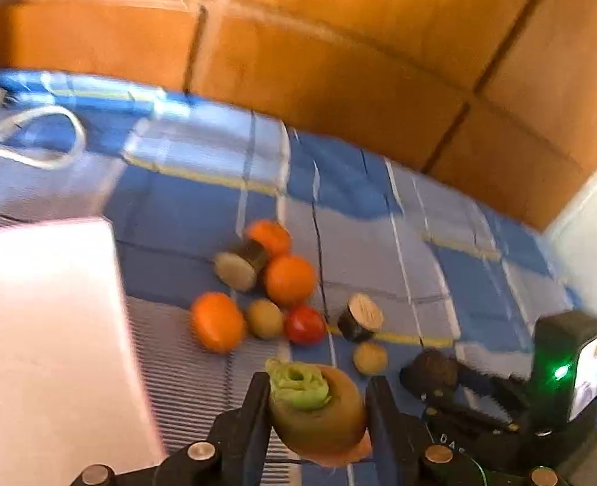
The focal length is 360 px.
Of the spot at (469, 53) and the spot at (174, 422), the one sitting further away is the spot at (469, 53).
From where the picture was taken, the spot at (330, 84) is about 46 centimetres away.
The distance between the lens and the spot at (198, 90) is 45 centimetres.
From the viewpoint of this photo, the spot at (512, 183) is 59 centimetres away.
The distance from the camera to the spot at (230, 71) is 43 centimetres.
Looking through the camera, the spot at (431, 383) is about 25 centimetres away.
